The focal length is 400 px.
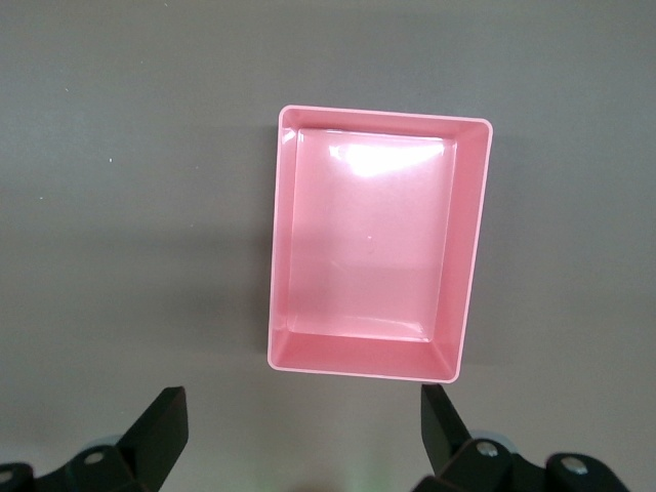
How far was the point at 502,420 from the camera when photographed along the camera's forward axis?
2.001 ft

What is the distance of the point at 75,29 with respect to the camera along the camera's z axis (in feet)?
1.74

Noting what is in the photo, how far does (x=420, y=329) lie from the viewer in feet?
1.93

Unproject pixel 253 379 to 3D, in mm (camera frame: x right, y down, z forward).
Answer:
(-118, 204, 611)

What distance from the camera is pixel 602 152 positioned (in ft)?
1.76

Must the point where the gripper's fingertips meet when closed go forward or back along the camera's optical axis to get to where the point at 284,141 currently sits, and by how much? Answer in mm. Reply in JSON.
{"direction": "forward", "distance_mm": 309}

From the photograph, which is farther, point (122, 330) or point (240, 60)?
point (122, 330)

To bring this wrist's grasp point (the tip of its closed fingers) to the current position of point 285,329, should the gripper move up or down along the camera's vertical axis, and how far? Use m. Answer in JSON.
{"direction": "down", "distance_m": 0.060}

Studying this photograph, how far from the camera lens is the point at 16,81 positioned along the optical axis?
0.54 m

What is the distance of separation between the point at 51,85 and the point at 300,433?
2.047ft

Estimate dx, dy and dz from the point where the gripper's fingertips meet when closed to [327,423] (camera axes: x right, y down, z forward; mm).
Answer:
(6, 217, 456)

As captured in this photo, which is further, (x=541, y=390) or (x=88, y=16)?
(x=541, y=390)

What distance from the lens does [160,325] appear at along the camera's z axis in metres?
0.60

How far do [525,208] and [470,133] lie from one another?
0.487 feet

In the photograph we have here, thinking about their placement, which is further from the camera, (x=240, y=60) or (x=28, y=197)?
(x=28, y=197)

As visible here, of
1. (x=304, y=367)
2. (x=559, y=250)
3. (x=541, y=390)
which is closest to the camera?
(x=304, y=367)

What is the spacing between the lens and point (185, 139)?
0.55 metres

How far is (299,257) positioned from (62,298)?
0.37 m

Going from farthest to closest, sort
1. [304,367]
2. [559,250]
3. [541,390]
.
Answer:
[541,390], [559,250], [304,367]

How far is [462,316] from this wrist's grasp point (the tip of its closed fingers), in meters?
0.37

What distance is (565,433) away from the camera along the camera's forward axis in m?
0.61

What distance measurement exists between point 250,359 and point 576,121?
57.2cm

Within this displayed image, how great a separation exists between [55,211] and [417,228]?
1.725ft

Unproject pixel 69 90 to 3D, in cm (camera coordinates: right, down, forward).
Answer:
(-36.2, -21.8, 54.4)

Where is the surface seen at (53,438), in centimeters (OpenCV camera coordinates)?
(-45.1, 31.1, 64.1)

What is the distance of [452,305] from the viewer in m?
0.53

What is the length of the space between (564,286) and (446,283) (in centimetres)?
17.8
